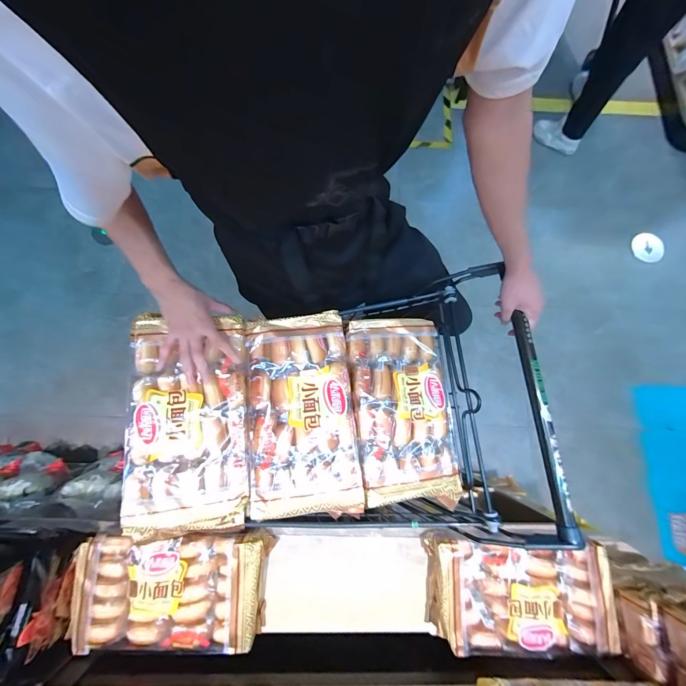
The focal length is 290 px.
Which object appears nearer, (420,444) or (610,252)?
(420,444)

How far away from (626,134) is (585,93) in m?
0.61

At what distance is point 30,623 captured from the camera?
482 mm

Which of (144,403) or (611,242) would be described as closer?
(144,403)

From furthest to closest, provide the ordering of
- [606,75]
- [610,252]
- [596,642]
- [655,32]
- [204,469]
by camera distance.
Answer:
[610,252] > [606,75] > [655,32] > [596,642] > [204,469]

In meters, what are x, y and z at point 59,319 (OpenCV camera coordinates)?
(-1.402, -0.115, 1.445)

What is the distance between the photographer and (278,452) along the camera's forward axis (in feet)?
1.66

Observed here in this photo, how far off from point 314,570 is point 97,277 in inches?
71.80

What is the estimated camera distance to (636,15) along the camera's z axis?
1.22 m

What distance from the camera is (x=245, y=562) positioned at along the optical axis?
0.56 metres

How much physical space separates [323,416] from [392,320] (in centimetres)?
23.4

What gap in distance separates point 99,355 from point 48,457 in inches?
23.53

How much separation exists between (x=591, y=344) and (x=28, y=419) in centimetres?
289.9

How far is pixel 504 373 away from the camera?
1.52 meters

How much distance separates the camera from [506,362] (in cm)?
152.6

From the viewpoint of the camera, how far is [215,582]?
0.56 metres

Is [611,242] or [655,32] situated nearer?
[655,32]

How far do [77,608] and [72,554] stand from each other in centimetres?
9.0

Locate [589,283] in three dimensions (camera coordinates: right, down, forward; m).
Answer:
(1.441, -0.348, 1.709)

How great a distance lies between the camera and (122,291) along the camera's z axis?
4.487ft

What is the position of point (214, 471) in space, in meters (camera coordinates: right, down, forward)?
(-0.213, 0.213, 0.484)

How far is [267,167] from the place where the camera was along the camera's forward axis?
0.26 metres

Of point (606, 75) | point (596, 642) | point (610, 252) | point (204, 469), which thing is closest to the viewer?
point (204, 469)
